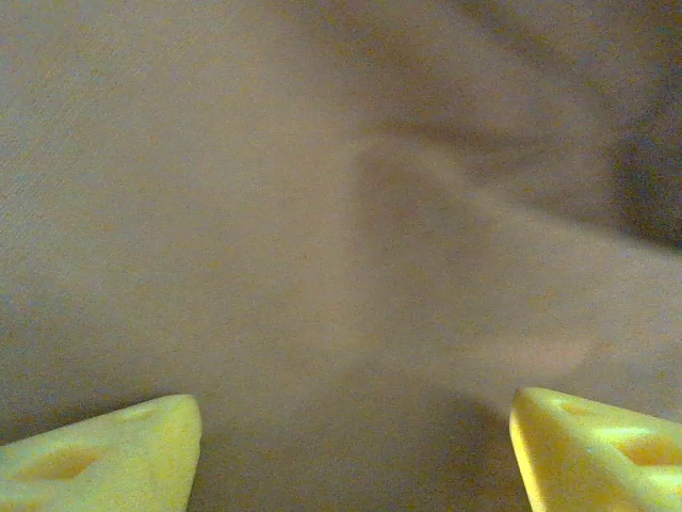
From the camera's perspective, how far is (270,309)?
0.330 ft

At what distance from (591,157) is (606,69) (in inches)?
1.04

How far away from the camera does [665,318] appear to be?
109 mm

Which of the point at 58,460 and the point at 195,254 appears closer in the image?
the point at 58,460

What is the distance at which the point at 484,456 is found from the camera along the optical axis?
0.353 ft

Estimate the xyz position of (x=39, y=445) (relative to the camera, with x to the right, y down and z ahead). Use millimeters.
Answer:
(-51, 31, 69)

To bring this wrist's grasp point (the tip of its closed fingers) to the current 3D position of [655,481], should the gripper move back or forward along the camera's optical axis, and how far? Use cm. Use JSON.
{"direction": "back", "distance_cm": 3.8}

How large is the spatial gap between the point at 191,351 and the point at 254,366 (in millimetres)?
15

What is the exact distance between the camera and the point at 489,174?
0.365ft

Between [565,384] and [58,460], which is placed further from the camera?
[565,384]

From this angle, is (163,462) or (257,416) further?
(257,416)

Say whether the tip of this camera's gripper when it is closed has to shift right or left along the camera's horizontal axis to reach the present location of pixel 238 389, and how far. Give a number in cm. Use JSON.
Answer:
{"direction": "left", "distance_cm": 2.7}

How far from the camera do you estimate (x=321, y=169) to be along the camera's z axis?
0.10 meters

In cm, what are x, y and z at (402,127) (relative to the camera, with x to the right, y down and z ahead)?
(1.5, -3.3, 10.8)

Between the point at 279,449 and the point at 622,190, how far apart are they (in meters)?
0.12

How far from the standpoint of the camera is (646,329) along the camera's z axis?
0.11 metres

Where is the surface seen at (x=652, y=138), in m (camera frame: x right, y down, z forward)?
(0.091, -0.035, 0.122)

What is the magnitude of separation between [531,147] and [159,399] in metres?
0.11

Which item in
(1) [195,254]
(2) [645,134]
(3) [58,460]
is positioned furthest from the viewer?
(2) [645,134]

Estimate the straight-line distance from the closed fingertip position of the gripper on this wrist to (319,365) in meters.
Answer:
0.01

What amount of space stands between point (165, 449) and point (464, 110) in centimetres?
10.7

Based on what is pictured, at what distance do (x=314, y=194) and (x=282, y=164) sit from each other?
10 mm

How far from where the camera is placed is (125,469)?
0.07 m

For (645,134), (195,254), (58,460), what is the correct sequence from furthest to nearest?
(645,134), (195,254), (58,460)

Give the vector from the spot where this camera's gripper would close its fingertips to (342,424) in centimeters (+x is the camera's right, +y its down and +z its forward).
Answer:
(-0.2, 0.6, 1.0)

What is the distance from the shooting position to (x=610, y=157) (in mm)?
121

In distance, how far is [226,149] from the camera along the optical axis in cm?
9.6
